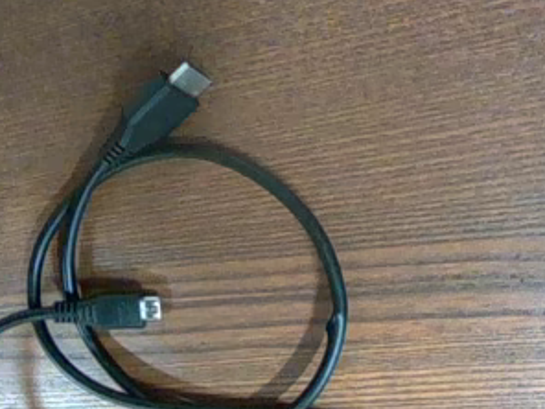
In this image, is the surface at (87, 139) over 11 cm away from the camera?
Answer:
Yes.
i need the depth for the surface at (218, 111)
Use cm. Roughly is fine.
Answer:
24 cm.
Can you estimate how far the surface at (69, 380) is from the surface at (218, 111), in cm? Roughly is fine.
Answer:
14 cm.
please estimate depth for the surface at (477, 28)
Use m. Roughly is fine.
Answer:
0.21 m.
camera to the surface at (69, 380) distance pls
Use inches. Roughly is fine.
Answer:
10 in.
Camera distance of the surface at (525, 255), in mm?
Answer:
213 mm.
